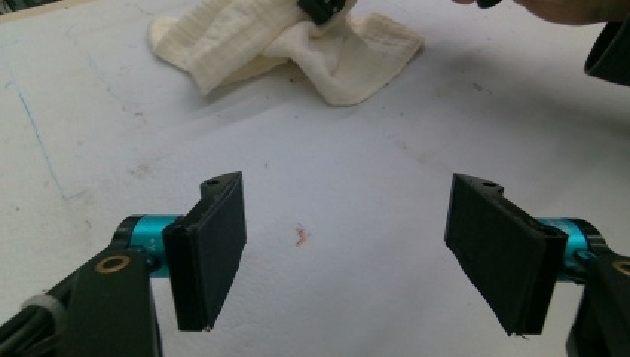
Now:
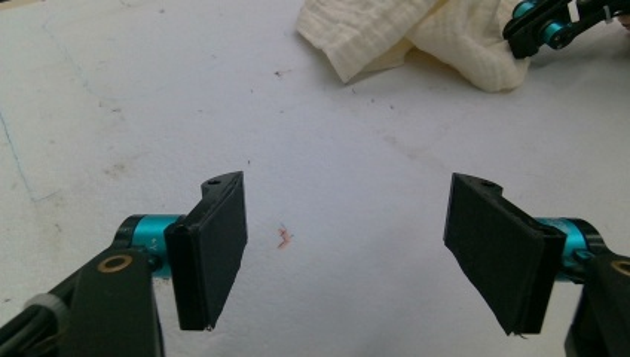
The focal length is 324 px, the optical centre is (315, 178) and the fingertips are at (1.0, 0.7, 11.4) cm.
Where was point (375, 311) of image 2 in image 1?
[387, 306]
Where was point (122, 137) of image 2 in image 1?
[145, 139]
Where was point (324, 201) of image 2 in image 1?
[339, 202]
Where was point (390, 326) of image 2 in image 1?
[401, 320]
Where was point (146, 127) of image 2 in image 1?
[168, 130]
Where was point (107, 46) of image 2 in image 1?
[128, 53]
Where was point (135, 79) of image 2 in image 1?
[156, 84]
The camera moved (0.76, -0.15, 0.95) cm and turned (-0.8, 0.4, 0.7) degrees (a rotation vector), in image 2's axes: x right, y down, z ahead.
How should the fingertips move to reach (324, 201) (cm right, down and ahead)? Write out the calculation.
In image 1: (339, 202)
Lens distortion: small
Corrected for the turn = (339, 202) rotated by (0.8, -0.4, -0.7) degrees = (337, 197)
Shift in x = 337 - 324 = 13 px
Pixels from centre = 337 - 315 = 22 px
Depth = (focal length · move right - pixels from centre · move ahead) / shift = (324 · 0.76 - 22 · 0.95) / 13 = (246.24 - 20.9) / 13 = 225.34 / 13 = 17.3 cm
Right of the camera = (x - centre x) · depth / focal length = (324 - 315) · 17.3 / 324 = 0.5 cm
Down from the camera = (y - centre y) · depth / focal length = (201 - 178) · 17.3 / 324 = 1.2 cm
Offset = (right, down, depth) - fingertips = (0.5, 1.2, 17.3) - (1.0, 0.7, 11.4) = (-0.5, 0.5, 5.9) cm
Between the fingers? no
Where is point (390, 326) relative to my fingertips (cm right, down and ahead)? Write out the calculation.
In image 1: (401, 320)
Lens distortion: small
Corrected for the turn = (401, 320) rotated by (0.8, -0.4, -0.7) degrees = (400, 313)
Shift in y = 313 - 326 = -13 px
Pixels from centre = 313 - 178 = 135 px
Depth = (focal length · move down - pixels from centre · move ahead) / shift = (324 · (-0.15) - 135 · 0.95) / (-13) = (-48.6 - 128.25) / (-13) = -176.85 / (-13) = 13.6 cm
Right of the camera = (x - centre x) · depth / focal length = (390 - 315) · 13.6 / 324 = 3.1 cm
Down from the camera = (y - centre y) · depth / focal length = (326 - 178) · 13.6 / 324 = 6.2 cm
Offset = (right, down, depth) - fingertips = (3.1, 6.2, 13.6) - (1.0, 0.7, 11.4) = (2.1, 5.5, 2.2) cm
Between the fingers? no
